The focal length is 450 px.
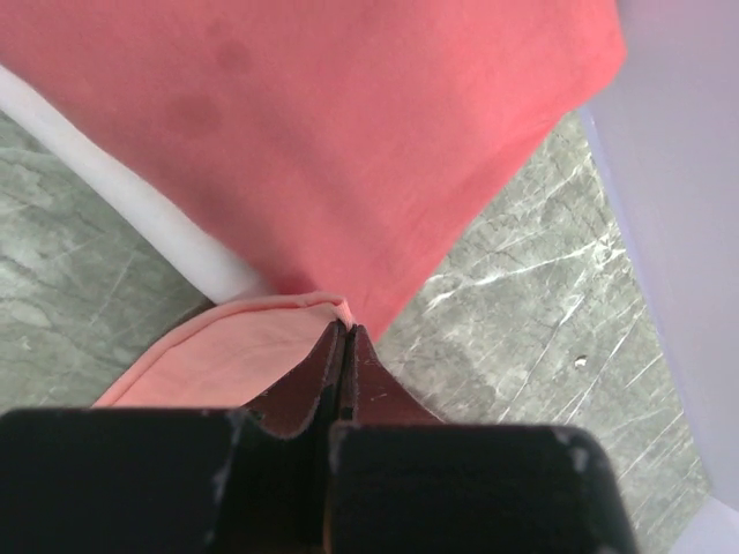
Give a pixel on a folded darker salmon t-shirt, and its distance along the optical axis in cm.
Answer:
(323, 139), 15.7 cm

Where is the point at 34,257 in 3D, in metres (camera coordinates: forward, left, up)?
(0.173, 0.129, 0.009)

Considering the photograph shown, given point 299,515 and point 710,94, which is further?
point 710,94

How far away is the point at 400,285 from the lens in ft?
0.708

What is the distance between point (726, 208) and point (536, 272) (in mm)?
118

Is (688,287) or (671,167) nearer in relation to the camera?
(671,167)

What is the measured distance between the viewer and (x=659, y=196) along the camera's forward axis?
31.0 cm

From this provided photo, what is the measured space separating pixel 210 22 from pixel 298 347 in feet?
0.433

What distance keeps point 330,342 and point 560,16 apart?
0.575ft

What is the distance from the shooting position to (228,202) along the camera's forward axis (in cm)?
14.8

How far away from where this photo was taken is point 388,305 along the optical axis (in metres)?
0.217

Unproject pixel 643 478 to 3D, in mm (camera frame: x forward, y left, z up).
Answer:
(575, -355, -255)

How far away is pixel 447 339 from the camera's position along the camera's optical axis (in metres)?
0.304

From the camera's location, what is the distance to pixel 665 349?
479 mm

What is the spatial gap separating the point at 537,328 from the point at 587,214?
0.094 m

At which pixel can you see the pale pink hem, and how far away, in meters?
(231, 352), 0.205 meters

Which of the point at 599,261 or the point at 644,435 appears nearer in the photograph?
the point at 599,261

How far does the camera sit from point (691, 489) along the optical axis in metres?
0.694

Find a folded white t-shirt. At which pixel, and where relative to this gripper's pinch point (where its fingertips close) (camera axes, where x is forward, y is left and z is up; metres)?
(127, 196), offset (0.008, 0.079, 0.047)

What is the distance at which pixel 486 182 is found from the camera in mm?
220
